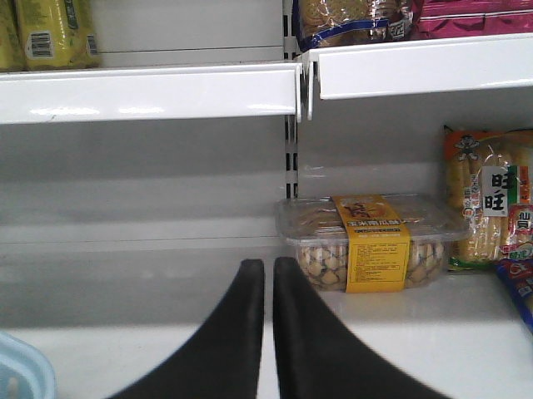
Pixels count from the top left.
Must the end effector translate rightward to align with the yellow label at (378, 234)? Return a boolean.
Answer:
true
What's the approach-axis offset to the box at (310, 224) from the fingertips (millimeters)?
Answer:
394 millimeters
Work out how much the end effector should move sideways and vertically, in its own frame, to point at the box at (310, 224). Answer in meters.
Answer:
0.06 meters right, 0.17 meters down
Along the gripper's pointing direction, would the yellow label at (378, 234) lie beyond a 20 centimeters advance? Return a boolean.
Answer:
true
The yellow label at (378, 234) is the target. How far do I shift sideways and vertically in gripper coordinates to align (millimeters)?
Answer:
140 millimeters right, 162 millimeters down
